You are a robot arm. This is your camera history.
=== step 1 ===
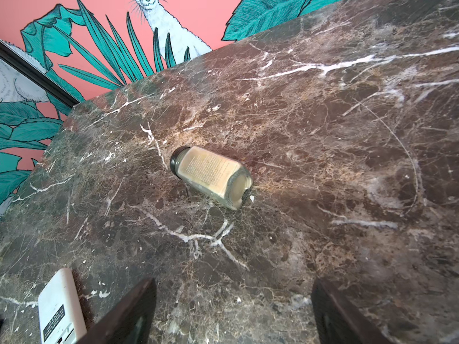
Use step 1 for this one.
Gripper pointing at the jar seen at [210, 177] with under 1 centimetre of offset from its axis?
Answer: nope
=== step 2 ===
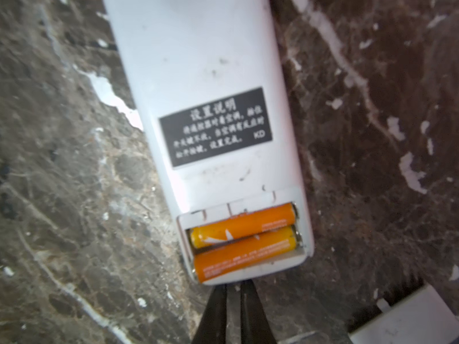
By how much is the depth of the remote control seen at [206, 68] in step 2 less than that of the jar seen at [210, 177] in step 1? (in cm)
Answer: 14.2 centimetres
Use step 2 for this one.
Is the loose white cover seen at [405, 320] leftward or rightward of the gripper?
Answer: right
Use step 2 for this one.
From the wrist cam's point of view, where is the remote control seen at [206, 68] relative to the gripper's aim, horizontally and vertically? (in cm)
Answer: 0.7 centimetres to the left, 8.9 centimetres up
